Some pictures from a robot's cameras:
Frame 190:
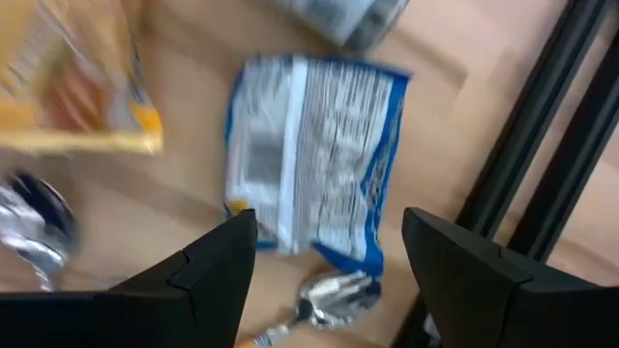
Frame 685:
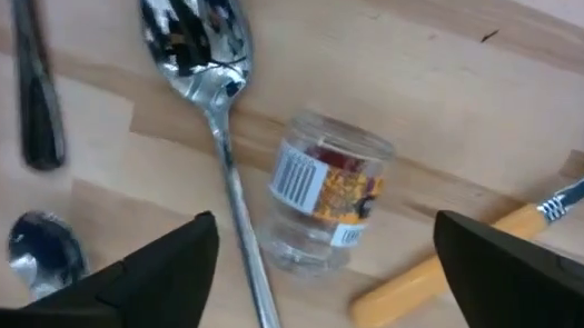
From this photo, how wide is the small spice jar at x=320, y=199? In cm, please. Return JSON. {"estimate_cm": 3.7}
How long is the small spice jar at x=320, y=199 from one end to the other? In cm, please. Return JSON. {"estimate_cm": 6.4}
